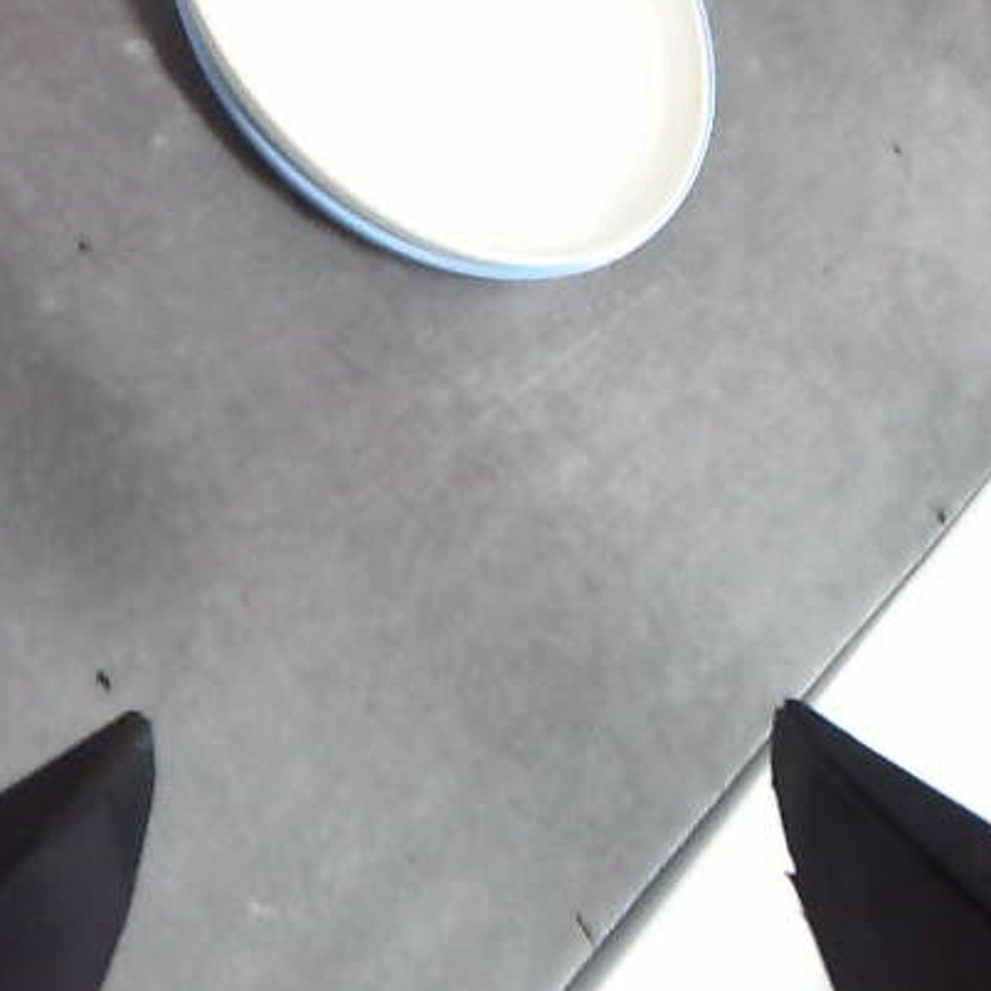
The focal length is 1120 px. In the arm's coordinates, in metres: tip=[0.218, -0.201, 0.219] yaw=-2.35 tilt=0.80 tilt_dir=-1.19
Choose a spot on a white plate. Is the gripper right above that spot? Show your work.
White plate: pixel (437, 53)
Going straight down, the gripper lands at: (188, 828)
Error right in the image ≈ 0.062 m
Error up in the image ≈ 0.258 m
Image right, in the arm's axes = (cos(yaw), sin(yaw)) = (cos(-2.35), sin(-2.35)) = (-0.703, -0.711)
Image up, in the arm's axes = (-sin(yaw), cos(yaw)) = (0.711, -0.703)
Move = error right · image right + error up · image up = 0.062 · (-0.703, -0.711) + 0.258 · (0.711, -0.703) = (0.140, -0.225) m
Target = tip + move = (0.218, -0.201) + (0.140, -0.225) = (0.358, -0.426) m
Distance to move = √(0.140² + (-0.225)²) = 0.265 m
Lined up (within 0.02 m)? 0.265 ≥ 0.02, so no
